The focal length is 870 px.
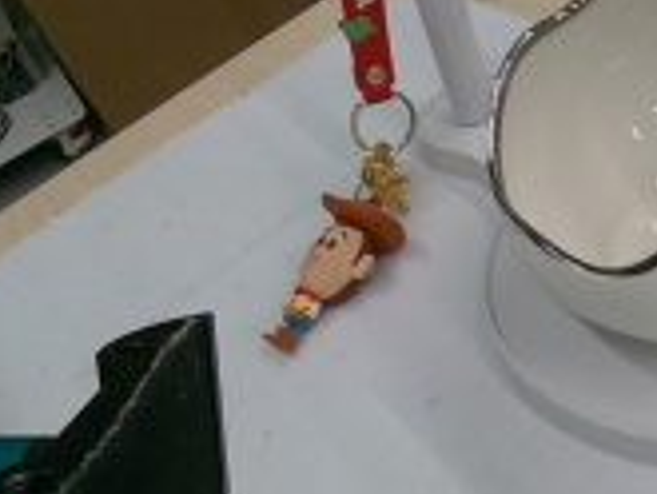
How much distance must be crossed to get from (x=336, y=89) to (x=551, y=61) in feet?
0.713

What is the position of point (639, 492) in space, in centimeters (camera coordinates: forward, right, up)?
(25.1, 9.5, -7.5)

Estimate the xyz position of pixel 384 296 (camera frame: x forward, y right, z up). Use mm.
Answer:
(359, 24, -21)

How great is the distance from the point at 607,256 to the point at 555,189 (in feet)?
0.101

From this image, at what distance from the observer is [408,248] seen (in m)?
0.374

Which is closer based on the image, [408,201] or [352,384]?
[352,384]

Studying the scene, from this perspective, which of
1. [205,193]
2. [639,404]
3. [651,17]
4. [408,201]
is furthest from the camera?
[205,193]

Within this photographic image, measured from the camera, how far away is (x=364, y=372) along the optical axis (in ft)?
1.088

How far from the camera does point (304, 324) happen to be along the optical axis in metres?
0.359

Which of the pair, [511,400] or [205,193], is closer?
[511,400]

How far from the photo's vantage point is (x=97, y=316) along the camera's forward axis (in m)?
0.427

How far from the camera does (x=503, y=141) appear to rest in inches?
11.26

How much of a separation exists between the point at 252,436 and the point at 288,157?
181mm

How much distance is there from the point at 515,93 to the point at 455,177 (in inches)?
4.30

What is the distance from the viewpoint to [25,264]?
487mm

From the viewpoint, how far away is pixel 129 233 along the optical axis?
471mm

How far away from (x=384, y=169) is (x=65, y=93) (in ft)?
5.895

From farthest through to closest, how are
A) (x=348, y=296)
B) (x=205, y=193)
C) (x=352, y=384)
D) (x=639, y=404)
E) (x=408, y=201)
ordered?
(x=205, y=193) → (x=408, y=201) → (x=348, y=296) → (x=352, y=384) → (x=639, y=404)

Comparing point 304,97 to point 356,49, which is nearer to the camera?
point 356,49

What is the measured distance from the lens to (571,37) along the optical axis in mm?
295

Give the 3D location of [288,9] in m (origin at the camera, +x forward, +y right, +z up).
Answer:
(1.963, -0.080, 0.511)

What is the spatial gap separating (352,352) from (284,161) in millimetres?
153

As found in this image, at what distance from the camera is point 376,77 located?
374mm
